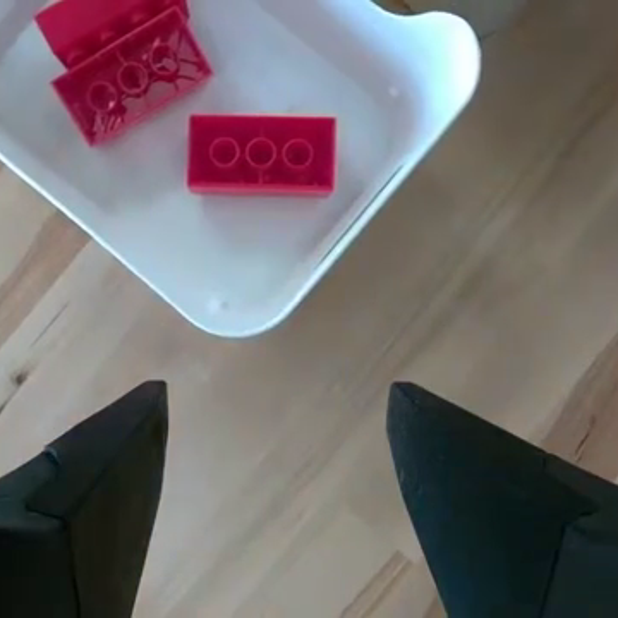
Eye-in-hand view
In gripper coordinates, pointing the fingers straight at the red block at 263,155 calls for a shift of 0.1cm to the right and 3.7cm up.
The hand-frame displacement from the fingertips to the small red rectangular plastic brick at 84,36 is 7.8cm to the left, 8.8cm up and 17.7cm forward.
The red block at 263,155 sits 16.6cm from the gripper's fingertips.
